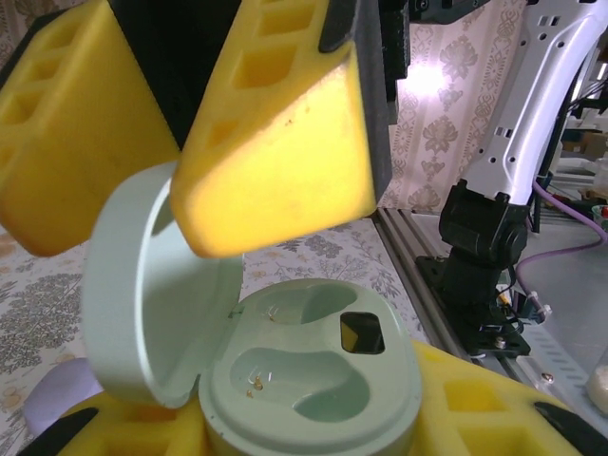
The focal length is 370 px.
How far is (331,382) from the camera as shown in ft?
0.243

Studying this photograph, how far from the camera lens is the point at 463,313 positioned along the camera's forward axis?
43.3 cm

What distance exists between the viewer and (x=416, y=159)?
0.718 m

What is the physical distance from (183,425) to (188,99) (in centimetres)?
9.8

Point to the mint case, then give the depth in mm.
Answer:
[313,380], 75 mm

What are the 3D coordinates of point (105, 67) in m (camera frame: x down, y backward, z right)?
(-0.039, -0.090, -0.049)

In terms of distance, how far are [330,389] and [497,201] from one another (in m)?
0.365

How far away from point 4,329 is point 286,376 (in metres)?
0.405

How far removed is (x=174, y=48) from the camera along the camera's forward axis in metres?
0.115

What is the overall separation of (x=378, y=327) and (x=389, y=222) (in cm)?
62.1

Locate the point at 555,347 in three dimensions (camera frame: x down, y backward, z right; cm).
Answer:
(13.4, -41.5, 28.1)

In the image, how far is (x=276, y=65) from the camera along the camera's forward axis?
64mm

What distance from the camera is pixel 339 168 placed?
64mm

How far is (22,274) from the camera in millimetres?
434

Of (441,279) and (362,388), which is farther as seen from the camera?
(441,279)

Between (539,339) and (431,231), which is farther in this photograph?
(431,231)

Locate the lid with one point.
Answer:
(142, 285)

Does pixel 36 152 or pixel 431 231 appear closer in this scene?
pixel 36 152

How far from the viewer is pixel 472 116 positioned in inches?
27.07
